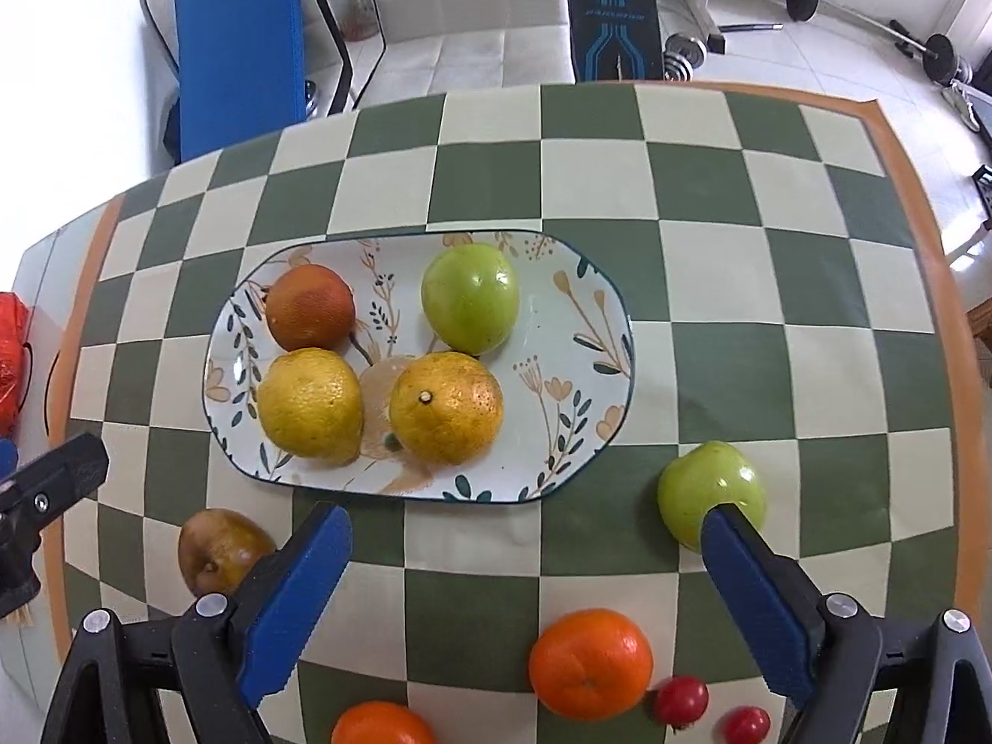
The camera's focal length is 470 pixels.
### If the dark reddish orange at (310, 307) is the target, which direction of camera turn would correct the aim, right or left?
left

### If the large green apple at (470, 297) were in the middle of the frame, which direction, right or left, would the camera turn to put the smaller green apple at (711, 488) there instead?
right

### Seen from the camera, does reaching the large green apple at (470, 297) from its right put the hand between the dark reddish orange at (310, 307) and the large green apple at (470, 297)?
no

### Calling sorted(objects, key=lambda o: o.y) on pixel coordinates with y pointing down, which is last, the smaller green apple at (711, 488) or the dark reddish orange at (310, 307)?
the smaller green apple

